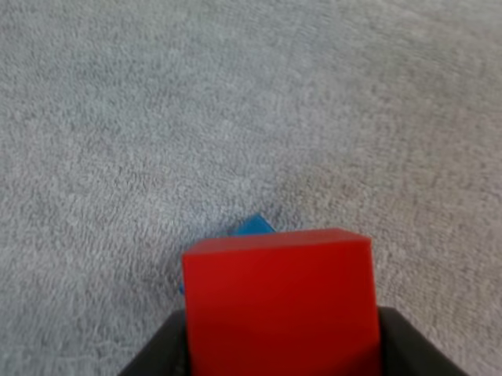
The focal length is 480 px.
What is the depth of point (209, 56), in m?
0.215
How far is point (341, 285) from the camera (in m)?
0.095
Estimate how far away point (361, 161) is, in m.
0.213
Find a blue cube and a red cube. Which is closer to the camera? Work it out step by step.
Blue cube: pixel (252, 227), depth ≈ 17.6 cm
Red cube: pixel (279, 301), depth ≈ 9.4 cm
Comparison: 9.4 < 17.6
Closer to the camera: red cube
